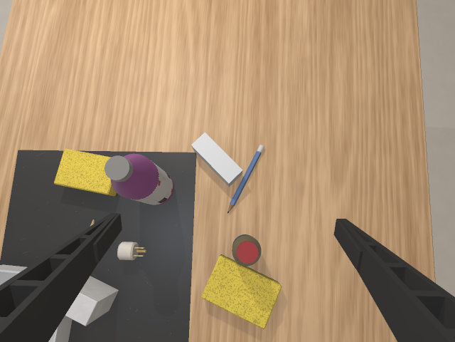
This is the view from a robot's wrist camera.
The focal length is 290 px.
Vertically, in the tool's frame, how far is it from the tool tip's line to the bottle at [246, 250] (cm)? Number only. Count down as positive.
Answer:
16.9
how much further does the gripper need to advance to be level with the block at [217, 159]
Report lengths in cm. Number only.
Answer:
35.6
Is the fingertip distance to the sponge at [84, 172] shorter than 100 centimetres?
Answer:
yes
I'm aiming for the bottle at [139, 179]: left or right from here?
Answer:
left
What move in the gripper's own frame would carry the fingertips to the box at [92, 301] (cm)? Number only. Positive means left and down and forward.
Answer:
19.8, 24.7, 21.6
